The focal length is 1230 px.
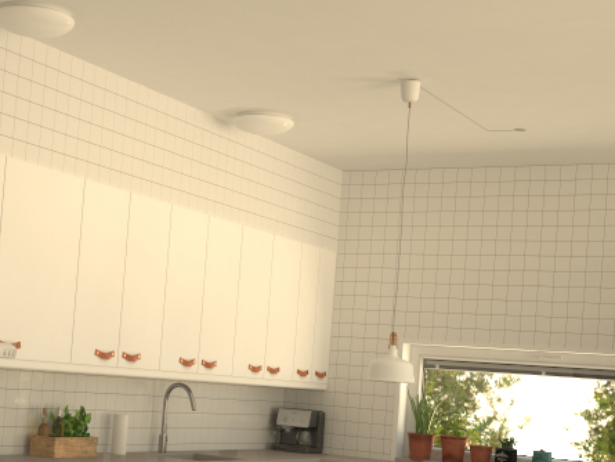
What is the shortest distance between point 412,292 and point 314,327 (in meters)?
0.69

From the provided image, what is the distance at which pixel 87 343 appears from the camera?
6.02 meters

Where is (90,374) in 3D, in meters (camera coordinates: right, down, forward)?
(-1.18, 0.78, 6.60)

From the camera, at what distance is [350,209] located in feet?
28.4

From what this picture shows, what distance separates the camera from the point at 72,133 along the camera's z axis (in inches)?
234

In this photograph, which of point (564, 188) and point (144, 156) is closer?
point (144, 156)

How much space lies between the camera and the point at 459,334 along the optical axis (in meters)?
8.16

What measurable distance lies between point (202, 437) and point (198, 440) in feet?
0.17

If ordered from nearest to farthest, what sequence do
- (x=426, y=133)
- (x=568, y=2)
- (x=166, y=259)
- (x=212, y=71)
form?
(x=568, y=2), (x=212, y=71), (x=166, y=259), (x=426, y=133)

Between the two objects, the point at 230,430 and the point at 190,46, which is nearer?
the point at 190,46

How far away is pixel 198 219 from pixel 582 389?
2.76 meters

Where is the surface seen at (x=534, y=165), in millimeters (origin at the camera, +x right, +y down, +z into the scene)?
(1429, -408, 8107)

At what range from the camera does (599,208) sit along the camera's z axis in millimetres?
7893

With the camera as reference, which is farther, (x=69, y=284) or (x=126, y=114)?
(x=126, y=114)

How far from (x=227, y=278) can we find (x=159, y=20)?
232 centimetres

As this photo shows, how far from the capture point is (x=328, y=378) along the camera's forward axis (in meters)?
8.52

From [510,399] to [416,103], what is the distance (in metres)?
2.47

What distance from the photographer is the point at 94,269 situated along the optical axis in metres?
6.08

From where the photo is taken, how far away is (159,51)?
5.79m

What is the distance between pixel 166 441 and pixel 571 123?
113 inches

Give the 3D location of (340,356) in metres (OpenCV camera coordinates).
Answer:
(0.23, 0.86, 8.51)

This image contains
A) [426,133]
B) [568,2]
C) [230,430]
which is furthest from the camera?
[230,430]

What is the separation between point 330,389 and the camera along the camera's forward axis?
27.9 ft
